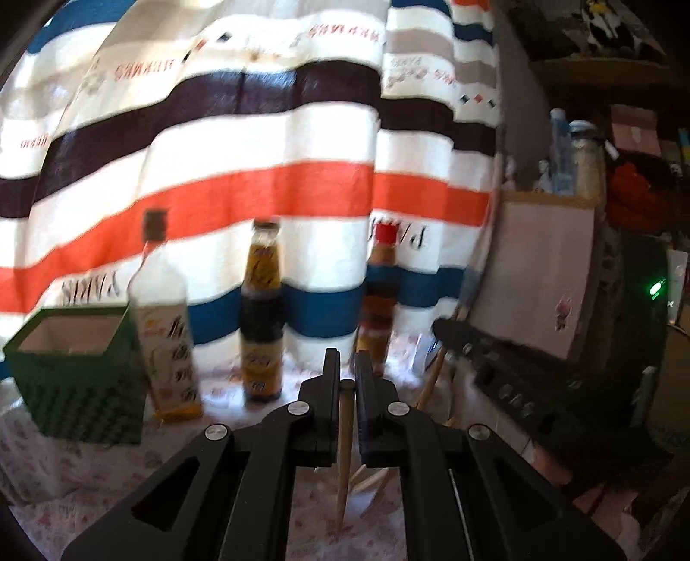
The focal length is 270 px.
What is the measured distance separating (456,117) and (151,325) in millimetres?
526

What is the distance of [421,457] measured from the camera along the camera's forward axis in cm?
5.8

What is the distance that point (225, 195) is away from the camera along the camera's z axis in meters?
0.26

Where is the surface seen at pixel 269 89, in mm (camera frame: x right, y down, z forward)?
(-86, -230, 236)

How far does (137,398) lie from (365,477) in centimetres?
31.3

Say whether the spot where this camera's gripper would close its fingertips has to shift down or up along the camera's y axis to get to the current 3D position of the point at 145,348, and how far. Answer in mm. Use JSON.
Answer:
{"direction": "down", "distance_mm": 28}

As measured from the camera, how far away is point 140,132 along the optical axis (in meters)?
0.20

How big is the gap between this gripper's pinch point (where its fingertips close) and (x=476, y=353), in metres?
0.07

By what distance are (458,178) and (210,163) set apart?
36.3cm

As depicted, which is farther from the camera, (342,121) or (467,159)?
(467,159)

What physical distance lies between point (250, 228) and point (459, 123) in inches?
14.84

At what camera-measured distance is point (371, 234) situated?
1.296 ft

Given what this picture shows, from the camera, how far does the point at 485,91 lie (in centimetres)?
32.3

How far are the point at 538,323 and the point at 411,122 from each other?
354 mm

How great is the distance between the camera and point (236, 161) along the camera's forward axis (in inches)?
10.02

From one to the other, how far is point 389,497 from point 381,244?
402 mm

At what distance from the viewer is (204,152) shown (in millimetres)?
228

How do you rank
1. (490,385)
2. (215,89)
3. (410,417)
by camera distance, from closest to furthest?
(410,417) < (490,385) < (215,89)

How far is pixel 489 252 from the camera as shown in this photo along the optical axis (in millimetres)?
393

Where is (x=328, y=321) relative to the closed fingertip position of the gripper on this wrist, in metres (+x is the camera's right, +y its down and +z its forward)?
(-0.017, 0.004, 0.176)

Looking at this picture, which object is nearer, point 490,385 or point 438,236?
point 490,385

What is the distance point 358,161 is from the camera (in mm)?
260

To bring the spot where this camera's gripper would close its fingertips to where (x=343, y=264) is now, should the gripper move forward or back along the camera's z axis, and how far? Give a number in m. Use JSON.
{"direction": "forward", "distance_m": 0.162}

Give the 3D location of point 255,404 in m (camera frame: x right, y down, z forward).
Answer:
(-0.121, 0.159, 0.325)

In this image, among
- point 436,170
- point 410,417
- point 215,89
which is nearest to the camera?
point 410,417

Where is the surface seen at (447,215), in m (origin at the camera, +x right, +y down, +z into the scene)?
(0.170, -0.119, 0.398)
